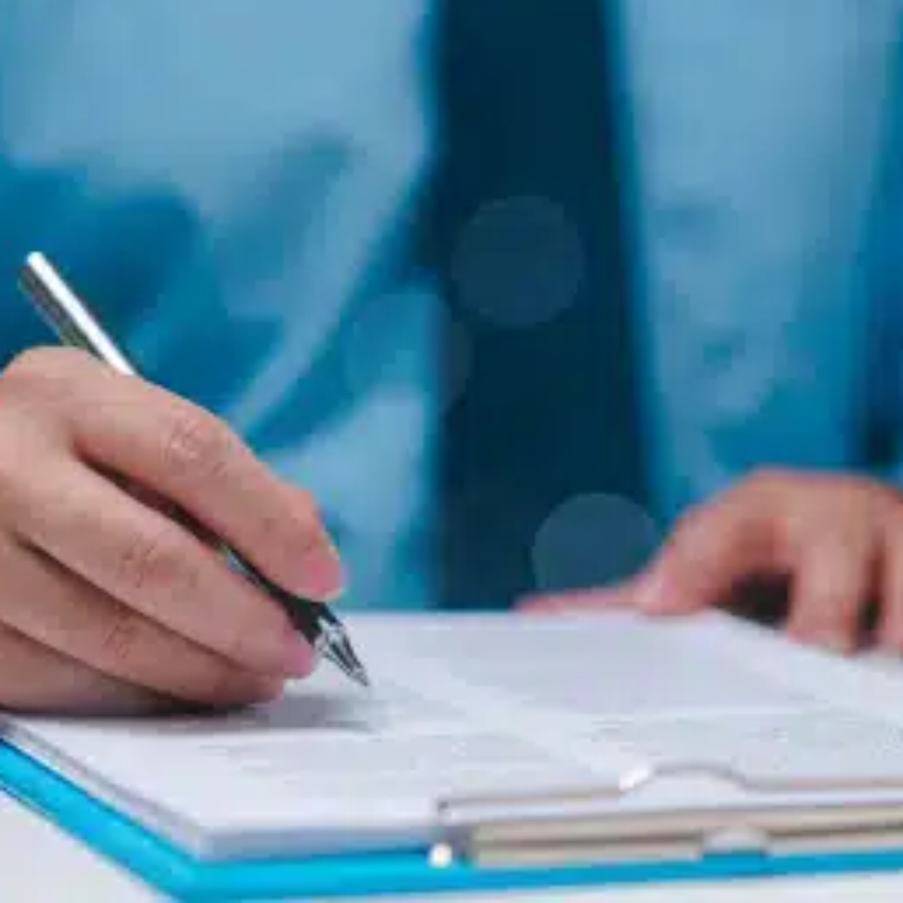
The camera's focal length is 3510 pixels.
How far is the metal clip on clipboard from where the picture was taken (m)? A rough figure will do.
Looks like 0.7 m.
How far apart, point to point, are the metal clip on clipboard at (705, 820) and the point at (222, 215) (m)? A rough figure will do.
~0.6 m
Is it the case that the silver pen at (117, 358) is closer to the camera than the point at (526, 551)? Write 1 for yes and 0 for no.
1
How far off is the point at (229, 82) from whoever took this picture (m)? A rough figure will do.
Around 1.2 m.
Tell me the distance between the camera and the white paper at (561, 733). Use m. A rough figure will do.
Looks like 0.8 m.
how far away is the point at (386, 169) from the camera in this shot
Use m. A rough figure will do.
The point at (386, 169) sits about 1.2 m away.
